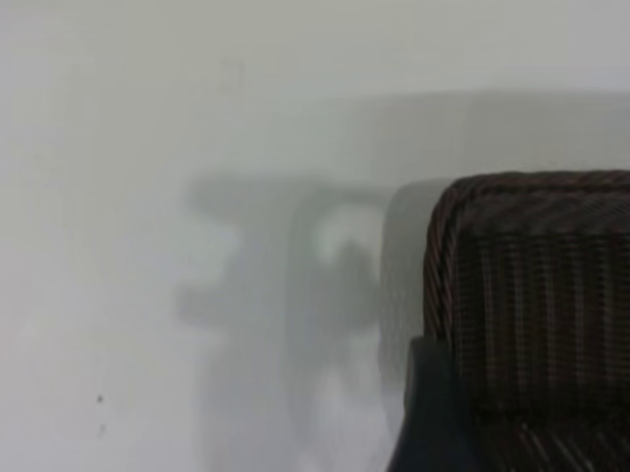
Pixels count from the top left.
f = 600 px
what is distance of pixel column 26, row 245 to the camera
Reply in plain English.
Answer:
Relative to the camera, pixel column 26, row 245 sits at a depth of 401 mm.
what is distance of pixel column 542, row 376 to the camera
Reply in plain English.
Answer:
Relative to the camera, pixel column 542, row 376 sits at a depth of 393 mm.
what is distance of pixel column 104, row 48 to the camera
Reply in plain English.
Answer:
Relative to the camera, pixel column 104, row 48 sits at a depth of 412 mm.
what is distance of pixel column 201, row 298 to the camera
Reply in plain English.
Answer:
Relative to the camera, pixel column 201, row 298 sits at a depth of 407 mm.
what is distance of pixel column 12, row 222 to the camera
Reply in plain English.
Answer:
Relative to the camera, pixel column 12, row 222 sits at a depth of 401 mm.
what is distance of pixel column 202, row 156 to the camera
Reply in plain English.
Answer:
Relative to the camera, pixel column 202, row 156 sits at a depth of 412 mm.
